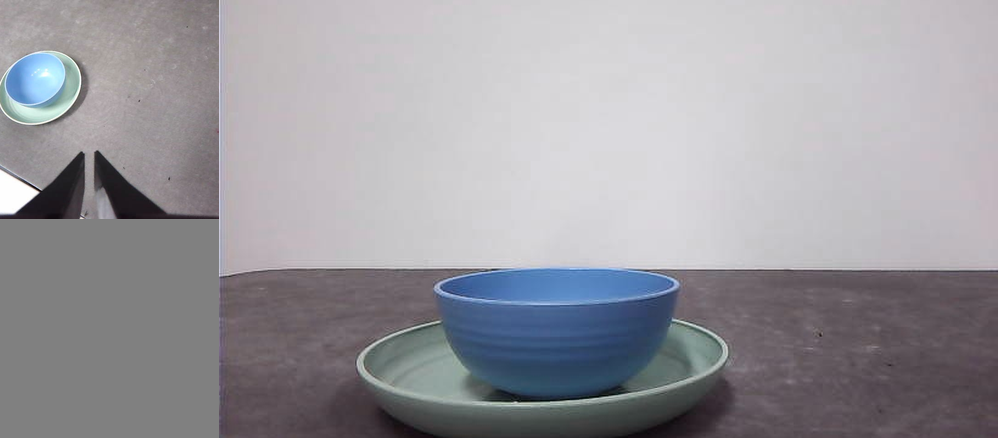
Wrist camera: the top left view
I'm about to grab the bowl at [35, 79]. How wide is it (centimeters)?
12.8 cm
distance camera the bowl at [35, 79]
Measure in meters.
0.492 m
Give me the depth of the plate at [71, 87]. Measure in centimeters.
47.4 cm
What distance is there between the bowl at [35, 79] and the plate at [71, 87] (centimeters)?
9.3 cm
